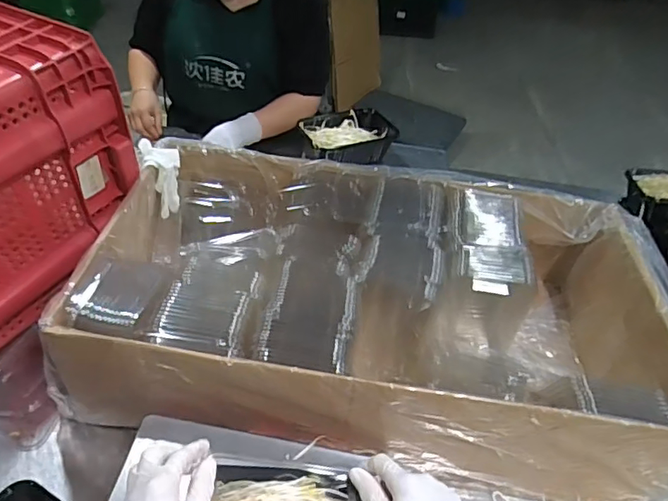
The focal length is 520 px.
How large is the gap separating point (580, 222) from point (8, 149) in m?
0.826

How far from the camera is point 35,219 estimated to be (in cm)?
69.8

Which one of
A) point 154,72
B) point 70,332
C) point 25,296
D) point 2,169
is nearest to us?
point 70,332

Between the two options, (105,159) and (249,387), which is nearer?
(249,387)

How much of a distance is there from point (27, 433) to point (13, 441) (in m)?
0.020

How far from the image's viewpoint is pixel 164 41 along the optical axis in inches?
45.74

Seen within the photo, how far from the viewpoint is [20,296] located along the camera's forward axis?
0.729m

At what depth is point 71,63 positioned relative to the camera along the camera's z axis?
0.644 metres

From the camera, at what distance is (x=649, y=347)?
0.686 meters

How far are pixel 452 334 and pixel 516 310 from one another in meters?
0.111

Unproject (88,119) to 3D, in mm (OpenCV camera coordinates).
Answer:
(-339, -180, 694)

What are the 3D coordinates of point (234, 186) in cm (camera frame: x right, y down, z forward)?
(-17.2, -11.0, 88.1)

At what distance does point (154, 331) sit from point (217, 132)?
2.058 feet

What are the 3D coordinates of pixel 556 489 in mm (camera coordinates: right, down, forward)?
(275, 297, 665)

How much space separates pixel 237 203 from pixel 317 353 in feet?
1.177

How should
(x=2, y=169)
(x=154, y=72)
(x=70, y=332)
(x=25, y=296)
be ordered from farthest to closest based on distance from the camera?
(x=154, y=72) > (x=25, y=296) > (x=2, y=169) > (x=70, y=332)

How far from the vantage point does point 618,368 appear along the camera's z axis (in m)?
0.735

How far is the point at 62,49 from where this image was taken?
0.644m

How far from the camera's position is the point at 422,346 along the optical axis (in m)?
0.753

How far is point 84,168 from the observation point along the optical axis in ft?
2.438

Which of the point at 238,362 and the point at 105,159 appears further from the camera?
the point at 105,159

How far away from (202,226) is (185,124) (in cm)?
54.1

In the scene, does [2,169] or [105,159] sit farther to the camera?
[105,159]
